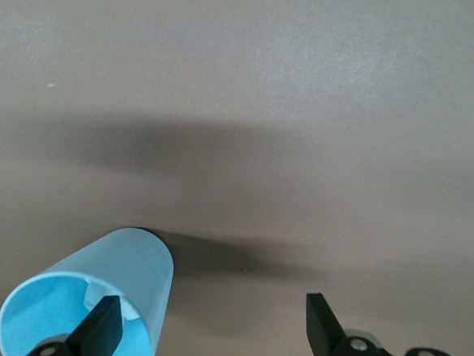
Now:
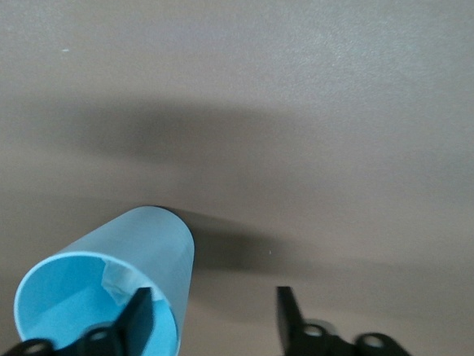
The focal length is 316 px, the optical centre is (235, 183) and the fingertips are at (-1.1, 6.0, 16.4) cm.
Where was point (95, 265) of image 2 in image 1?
[78, 285]
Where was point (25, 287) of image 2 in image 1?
[8, 308]
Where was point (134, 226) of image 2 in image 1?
[115, 247]
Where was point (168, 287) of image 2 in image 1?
[144, 306]
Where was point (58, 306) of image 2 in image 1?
[40, 326]
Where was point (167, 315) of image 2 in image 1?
[142, 333]
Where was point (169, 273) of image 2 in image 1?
[147, 293]
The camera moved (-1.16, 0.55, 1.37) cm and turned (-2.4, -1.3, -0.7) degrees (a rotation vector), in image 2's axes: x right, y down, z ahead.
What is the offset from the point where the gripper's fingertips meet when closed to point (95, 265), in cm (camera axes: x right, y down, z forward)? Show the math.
In image 1: (78, 285)
Lens distortion: small
Without the rotation = (78, 285) rotated by (2.4, 1.3, 0.7) degrees = (88, 268)
Shift in x = 88 - 95 = -7 px, too small to triangulate
Depth ≈ 20.2 cm
Right of the camera = (x - centre x) · depth / focal length = (95 - 235) · 20.2 / 316 = -8.9 cm
Down from the camera = (y - centre y) · depth / focal length = (265 - 183) · 20.2 / 316 = 5.2 cm
Offset = (right, down, depth) - fingertips = (-8.9, 5.2, 20.2) - (-1.1, 6.0, 16.4) = (-7.8, -0.8, 3.8) cm
Between the fingers? no
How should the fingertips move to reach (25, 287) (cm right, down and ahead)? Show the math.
In image 1: (8, 308)
Lens distortion: small
Without the rotation = (8, 308) rotated by (2.4, 1.3, 0.7) degrees = (21, 288)
Shift in x = 21 - 25 = -4 px, too small to triangulate
Depth ≈ 14.4 cm
Right of the camera = (x - centre x) · depth / focal length = (25 - 235) · 14.4 / 316 = -9.6 cm
Down from the camera = (y - centre y) · depth / focal length = (287 - 183) · 14.4 / 316 = 4.7 cm
Offset = (right, down, depth) - fingertips = (-9.6, 4.7, 14.4) - (-1.1, 6.0, 16.4) = (-8.5, -1.3, -2.0) cm
Between the fingers? no
